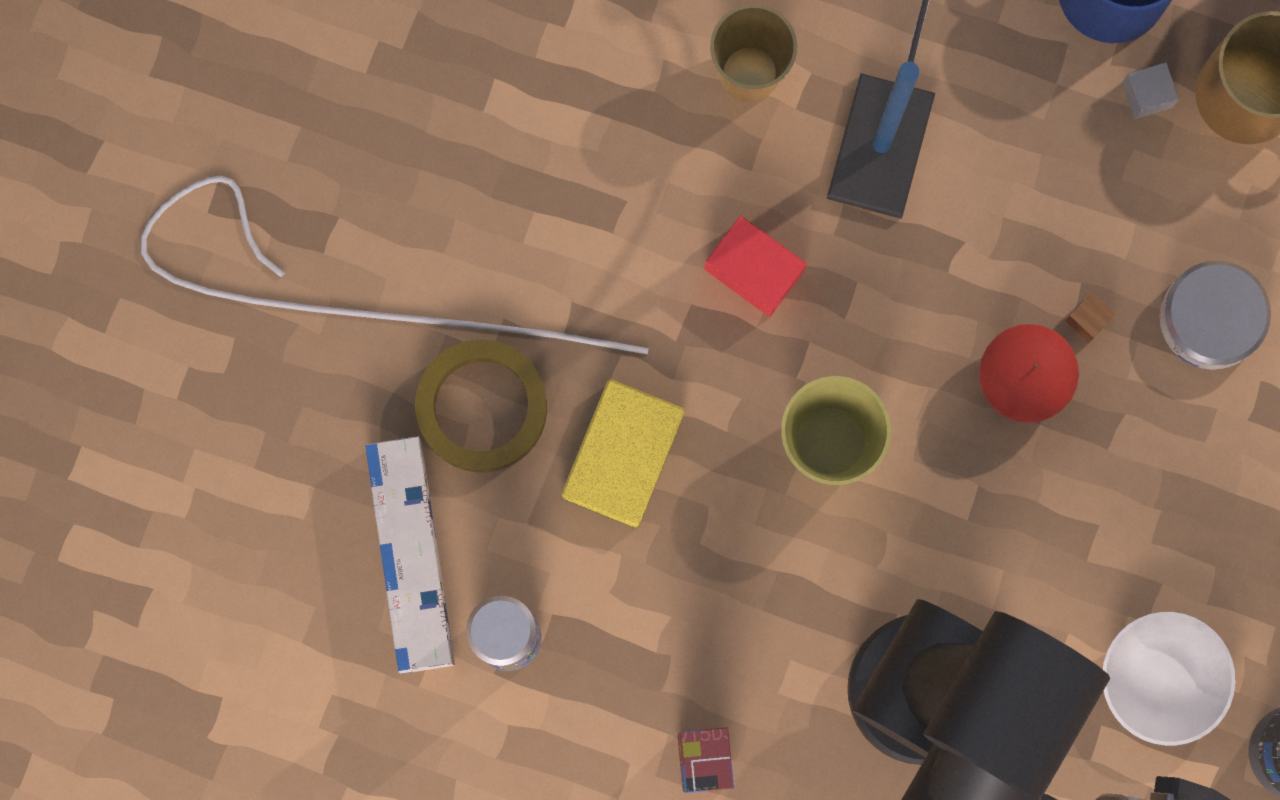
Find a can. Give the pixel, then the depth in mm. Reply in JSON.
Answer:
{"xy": [503, 633], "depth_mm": 2238}

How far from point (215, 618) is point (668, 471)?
383 millimetres

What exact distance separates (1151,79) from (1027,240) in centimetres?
16.4

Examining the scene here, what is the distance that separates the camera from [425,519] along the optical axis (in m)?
2.344

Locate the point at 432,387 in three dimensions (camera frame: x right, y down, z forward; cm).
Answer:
(-16.7, -1.0, 237.2)

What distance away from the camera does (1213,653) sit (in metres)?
2.351

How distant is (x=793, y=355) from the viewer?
239.9 centimetres

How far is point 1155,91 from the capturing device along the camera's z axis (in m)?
2.393

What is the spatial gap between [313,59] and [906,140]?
1.613ft

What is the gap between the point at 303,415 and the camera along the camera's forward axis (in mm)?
2394

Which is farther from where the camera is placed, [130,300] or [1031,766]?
[130,300]

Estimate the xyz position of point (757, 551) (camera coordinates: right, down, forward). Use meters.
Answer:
(0.095, 0.122, 2.379)

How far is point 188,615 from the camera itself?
2374mm

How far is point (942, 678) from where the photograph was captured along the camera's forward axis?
2104mm

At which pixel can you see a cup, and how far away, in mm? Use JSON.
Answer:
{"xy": [752, 51], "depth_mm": 2426}

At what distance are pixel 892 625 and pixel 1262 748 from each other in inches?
11.93

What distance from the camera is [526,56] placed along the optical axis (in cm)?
243.0

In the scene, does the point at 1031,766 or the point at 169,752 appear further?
the point at 169,752
